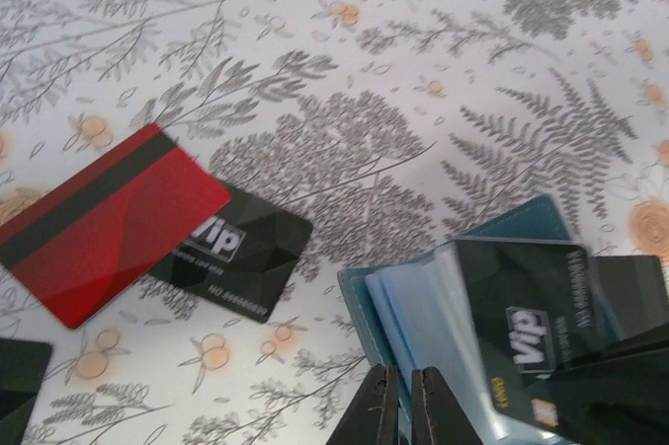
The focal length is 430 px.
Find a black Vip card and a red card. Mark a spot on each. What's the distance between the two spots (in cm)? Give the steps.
Black Vip card: at (231, 263), depth ≈ 19.6 cm
Red card: at (92, 236), depth ≈ 18.5 cm
Difference in the image plane ≈ 5.9 cm
Depth difference = 19.6 - 18.5 = 1.1 cm
Total distance = √(difference in the image plane² + depth difference²) = √(5.9² + 1.1²) = 6.0 cm
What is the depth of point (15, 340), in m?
0.17
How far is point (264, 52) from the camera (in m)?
0.23
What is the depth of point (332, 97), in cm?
23.0
